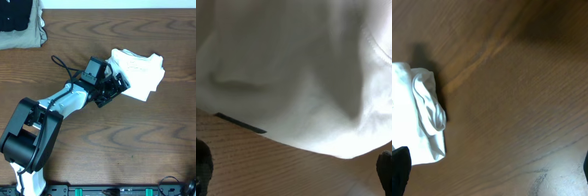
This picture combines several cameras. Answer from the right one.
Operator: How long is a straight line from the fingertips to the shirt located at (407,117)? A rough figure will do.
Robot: Around 22 centimeters, I'd say.
